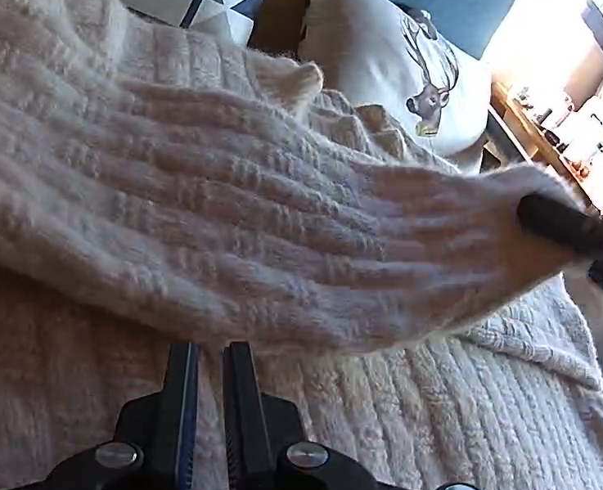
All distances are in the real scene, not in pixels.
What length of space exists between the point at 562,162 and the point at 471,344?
47.90 inches

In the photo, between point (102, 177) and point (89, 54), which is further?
point (89, 54)

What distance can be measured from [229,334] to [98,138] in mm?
77

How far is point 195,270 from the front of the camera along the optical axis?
0.482 ft

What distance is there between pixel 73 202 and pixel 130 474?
8.8cm

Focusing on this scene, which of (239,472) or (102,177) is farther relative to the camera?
(102,177)

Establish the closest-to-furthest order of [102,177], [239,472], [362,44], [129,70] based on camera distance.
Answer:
[239,472], [102,177], [129,70], [362,44]

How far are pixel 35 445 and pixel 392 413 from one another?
129 millimetres

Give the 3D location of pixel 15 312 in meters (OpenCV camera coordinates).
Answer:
(-0.073, 0.018, 0.114)

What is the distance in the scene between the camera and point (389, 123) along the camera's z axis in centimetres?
36.4

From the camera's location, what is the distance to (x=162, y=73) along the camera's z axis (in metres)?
0.23

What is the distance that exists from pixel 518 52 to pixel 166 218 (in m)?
1.56

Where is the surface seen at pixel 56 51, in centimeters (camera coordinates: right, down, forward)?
(-8.8, -7.2, 15.9)

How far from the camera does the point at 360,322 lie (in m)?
0.18

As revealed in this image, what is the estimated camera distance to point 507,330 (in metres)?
0.28

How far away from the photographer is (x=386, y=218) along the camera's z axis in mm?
219

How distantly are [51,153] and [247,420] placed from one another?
10.1 centimetres

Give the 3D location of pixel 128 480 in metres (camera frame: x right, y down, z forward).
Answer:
(-0.025, 0.037, 0.069)

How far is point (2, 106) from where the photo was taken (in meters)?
0.13

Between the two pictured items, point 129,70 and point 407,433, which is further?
point 129,70

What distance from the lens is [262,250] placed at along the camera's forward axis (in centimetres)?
16.8

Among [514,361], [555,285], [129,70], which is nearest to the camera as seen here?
[129,70]

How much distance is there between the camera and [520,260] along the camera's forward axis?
0.22 meters
